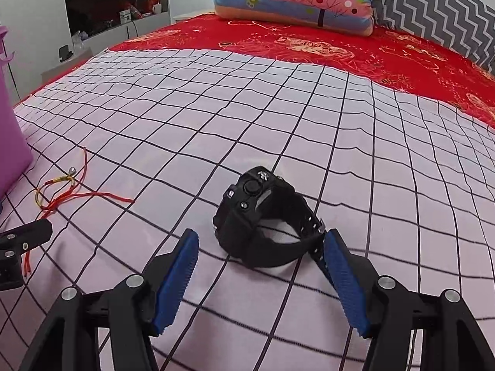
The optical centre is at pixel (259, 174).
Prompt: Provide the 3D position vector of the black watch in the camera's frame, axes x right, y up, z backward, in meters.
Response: (0.000, -0.009, -0.140)

